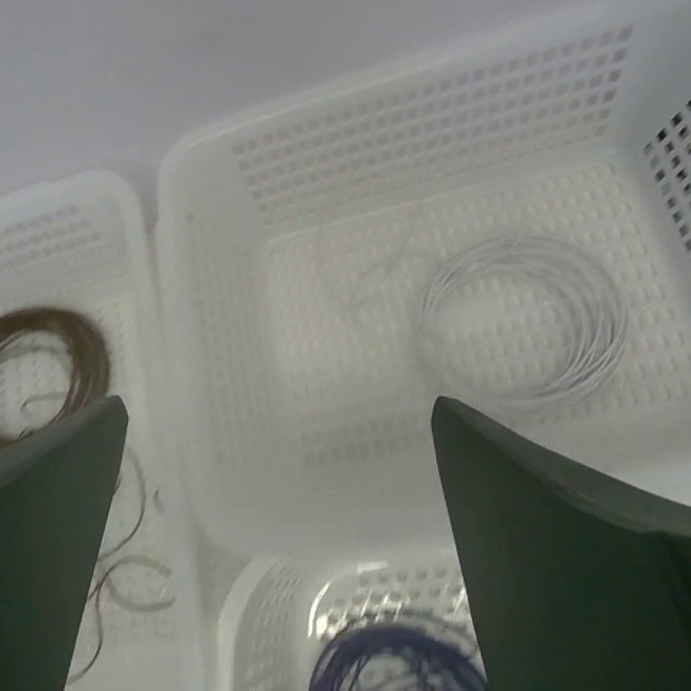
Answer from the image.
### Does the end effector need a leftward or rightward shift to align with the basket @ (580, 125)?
right

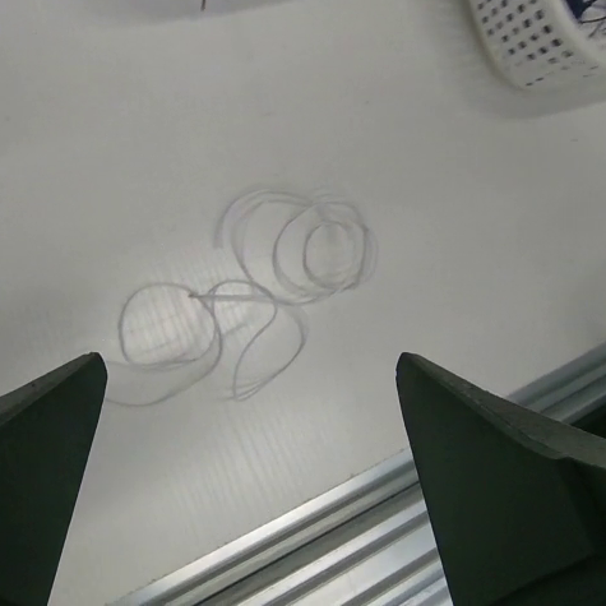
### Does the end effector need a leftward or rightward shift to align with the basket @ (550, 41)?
right

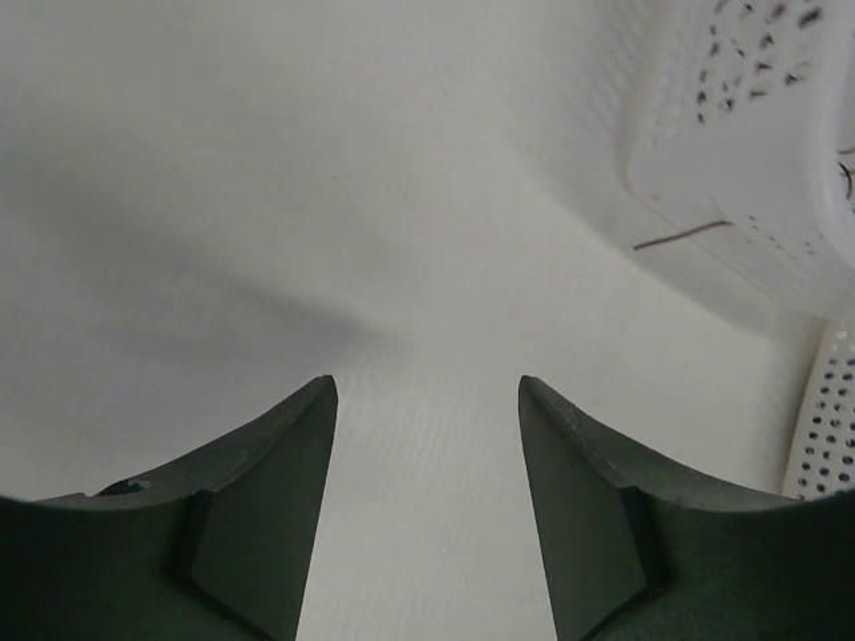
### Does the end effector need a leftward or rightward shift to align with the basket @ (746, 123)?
right

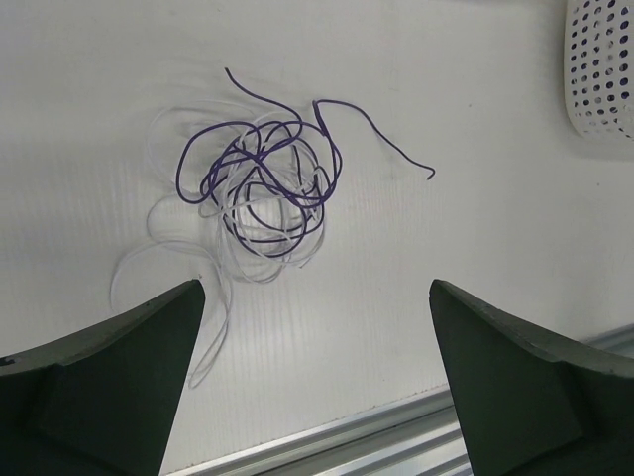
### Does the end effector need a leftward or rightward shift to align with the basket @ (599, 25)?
right

